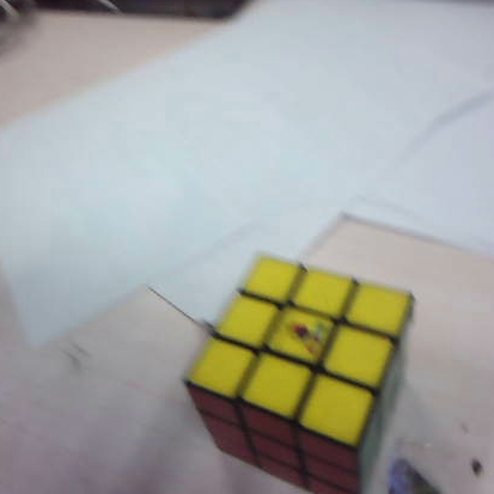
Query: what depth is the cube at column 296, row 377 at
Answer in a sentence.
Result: From the lens, the cube at column 296, row 377 is about 16.5 centimeters away.
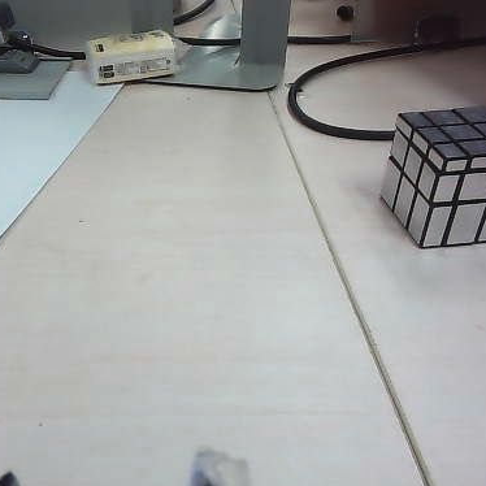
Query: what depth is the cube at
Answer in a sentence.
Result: From the lens, the cube is about 30.5 centimeters away.
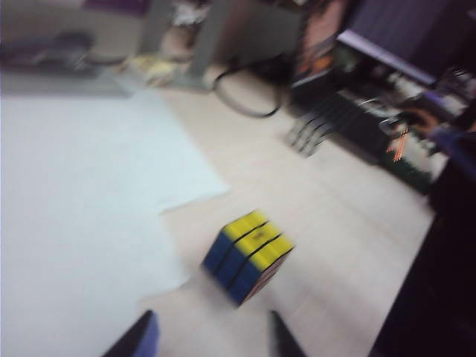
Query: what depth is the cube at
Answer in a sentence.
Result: From the lens, the cube is about 31.2 centimeters away.
